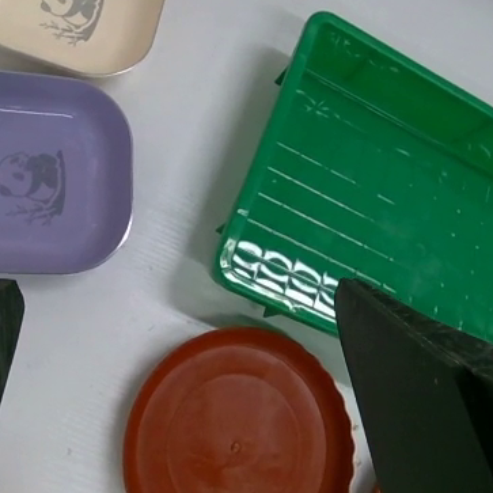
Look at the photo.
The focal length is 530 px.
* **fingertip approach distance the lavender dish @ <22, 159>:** 20.6 cm
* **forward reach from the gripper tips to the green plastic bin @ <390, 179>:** 25.5 cm
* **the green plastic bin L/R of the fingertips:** right
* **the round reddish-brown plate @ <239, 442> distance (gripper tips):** 27.5 cm
